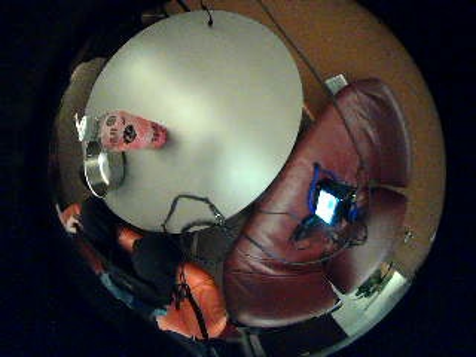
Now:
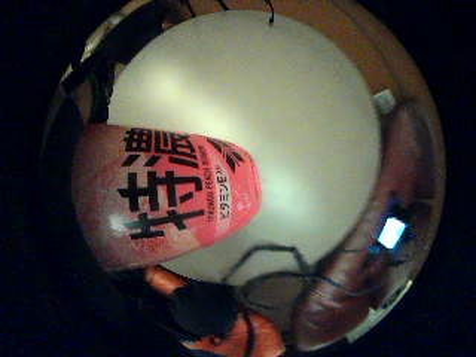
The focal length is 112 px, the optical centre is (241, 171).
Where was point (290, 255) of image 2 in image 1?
[206, 205]
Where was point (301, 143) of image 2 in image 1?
[201, 125]
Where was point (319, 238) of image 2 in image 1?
[225, 194]
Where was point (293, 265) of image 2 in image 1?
[210, 215]
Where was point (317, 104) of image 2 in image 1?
[218, 95]
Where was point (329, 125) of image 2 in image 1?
[226, 109]
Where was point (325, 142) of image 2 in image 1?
[220, 122]
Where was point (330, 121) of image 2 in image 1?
[228, 106]
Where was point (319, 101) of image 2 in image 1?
[220, 93]
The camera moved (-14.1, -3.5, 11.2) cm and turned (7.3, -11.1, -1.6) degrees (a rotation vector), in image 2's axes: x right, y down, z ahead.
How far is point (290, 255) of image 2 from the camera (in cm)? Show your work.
In image 1: (206, 205)
Lens distortion: too large to triangulate
Estimated depth ≈ 17.5 cm
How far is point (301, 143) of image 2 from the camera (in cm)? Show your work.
In image 1: (201, 125)
Lens distortion: too large to triangulate
Estimated depth ≈ 16.7 cm
